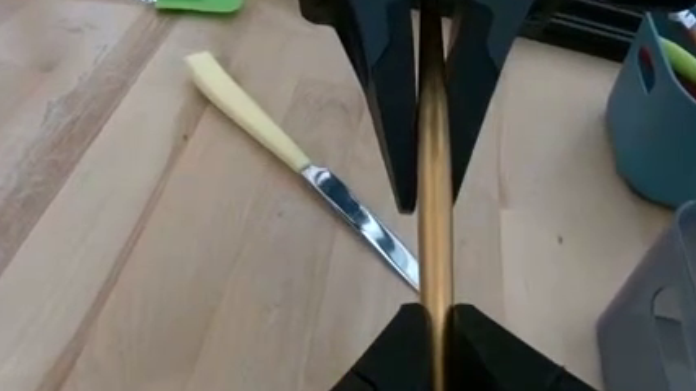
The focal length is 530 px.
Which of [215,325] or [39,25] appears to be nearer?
[215,325]

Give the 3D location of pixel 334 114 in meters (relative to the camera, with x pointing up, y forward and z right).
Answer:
(0.052, 0.348, -0.008)

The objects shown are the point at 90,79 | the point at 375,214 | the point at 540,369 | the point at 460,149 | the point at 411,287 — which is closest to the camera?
the point at 540,369

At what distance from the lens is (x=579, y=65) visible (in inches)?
17.30

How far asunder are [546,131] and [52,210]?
310mm

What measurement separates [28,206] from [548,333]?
0.873 feet

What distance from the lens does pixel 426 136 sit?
0.396 ft

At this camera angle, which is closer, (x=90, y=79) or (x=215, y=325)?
(x=215, y=325)

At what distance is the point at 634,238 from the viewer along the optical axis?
0.315 m

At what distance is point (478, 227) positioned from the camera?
302 millimetres

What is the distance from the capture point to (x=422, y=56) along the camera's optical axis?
0.131m

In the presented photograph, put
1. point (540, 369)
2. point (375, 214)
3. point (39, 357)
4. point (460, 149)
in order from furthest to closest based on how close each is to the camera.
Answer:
point (375, 214) > point (39, 357) > point (460, 149) > point (540, 369)

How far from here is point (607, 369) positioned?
24.3 centimetres

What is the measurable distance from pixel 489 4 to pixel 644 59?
0.268 m

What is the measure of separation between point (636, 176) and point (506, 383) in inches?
12.58

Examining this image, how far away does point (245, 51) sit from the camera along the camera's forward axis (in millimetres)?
378

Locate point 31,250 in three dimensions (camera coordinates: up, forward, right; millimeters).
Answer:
(-26, 251, -145)

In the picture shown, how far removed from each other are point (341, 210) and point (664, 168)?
20.3 cm

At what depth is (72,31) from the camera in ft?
1.190

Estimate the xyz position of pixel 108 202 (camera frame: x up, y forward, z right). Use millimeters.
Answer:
(-4, 275, -121)

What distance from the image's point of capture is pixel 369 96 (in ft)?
0.458

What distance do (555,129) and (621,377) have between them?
19.9cm

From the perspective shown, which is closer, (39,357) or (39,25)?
(39,357)
